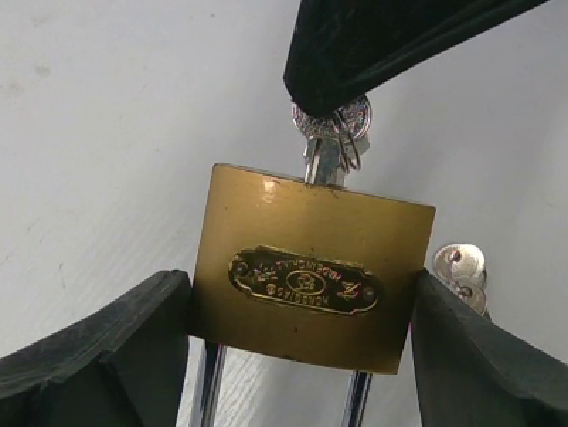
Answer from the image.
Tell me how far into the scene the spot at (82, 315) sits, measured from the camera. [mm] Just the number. 263
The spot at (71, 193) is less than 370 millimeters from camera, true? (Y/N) Y.
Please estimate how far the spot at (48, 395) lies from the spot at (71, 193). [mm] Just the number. 221
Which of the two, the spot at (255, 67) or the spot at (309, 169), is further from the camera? spot at (255, 67)
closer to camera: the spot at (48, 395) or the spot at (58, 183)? spot at (48, 395)
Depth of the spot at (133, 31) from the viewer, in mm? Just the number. 301
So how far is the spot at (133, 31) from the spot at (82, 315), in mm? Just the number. 149
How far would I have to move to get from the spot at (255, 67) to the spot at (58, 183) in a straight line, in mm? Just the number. 115
